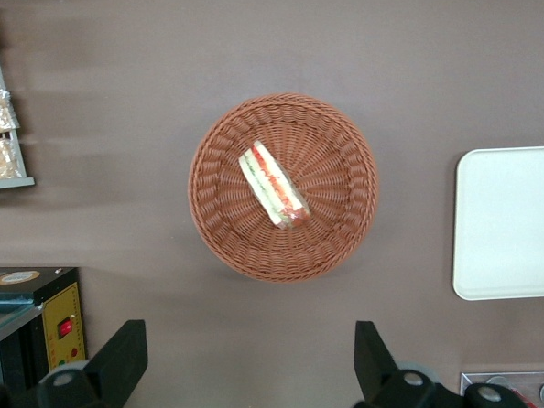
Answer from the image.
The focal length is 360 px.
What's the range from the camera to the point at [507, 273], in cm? The camera is 62 cm from the point at [507, 273].
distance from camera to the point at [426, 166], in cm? Close to 60 cm.
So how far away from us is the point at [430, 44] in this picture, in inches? Its depth is about 22 in.
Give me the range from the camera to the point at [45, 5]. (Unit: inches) Roughly 23 in from the viewpoint.
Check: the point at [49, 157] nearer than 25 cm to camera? No.
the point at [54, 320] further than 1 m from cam No.
